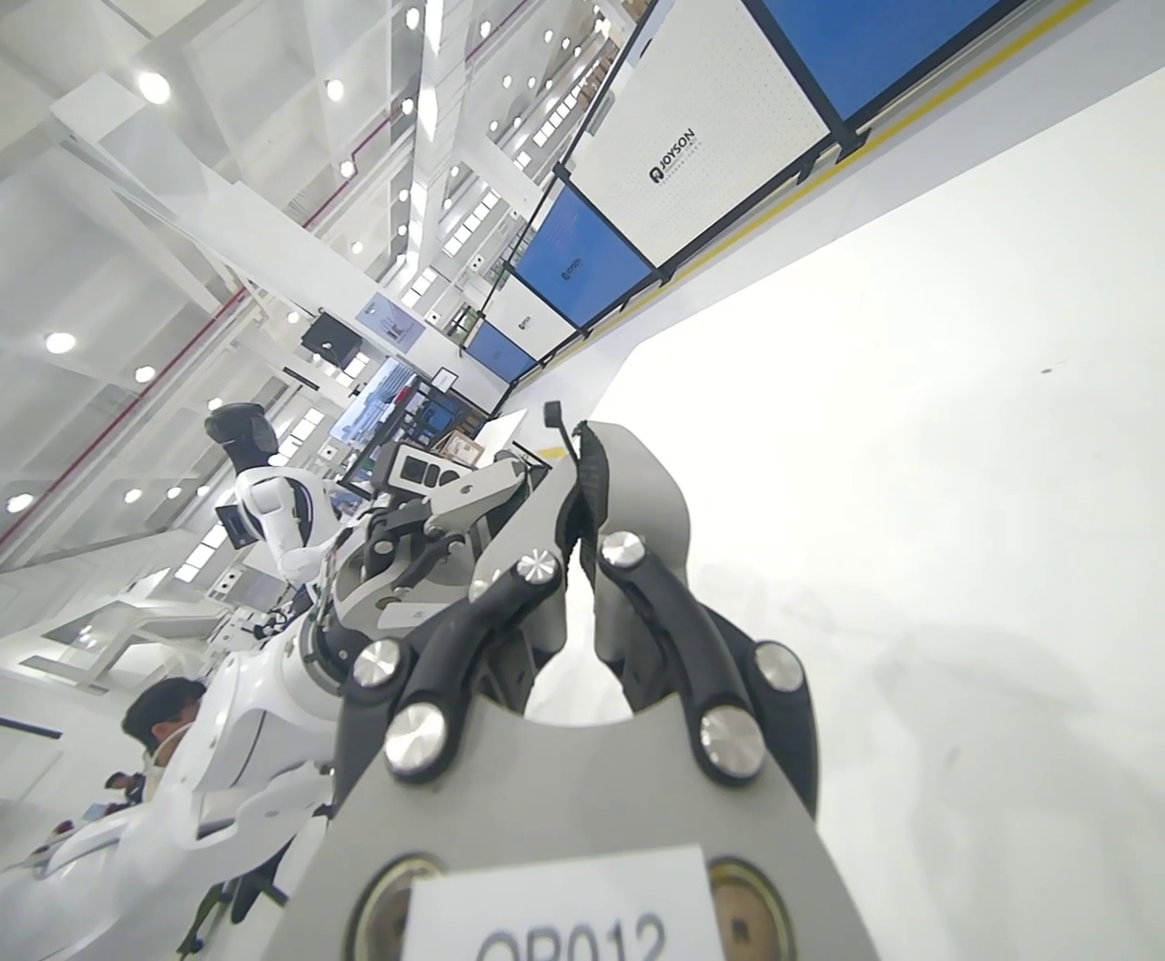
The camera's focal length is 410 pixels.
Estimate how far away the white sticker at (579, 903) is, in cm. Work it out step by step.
Actual size ≈ 3.4 cm
Endpoints: (410, 903), (712, 903)
Apparent size = 712 - 410 = 302 px
Depth = focal length * actual size / apparent size = 410 * 3.4 / 302 = 4.6 cm
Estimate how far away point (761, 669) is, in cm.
7.0
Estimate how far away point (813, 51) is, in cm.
168.4
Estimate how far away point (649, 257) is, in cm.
294.4
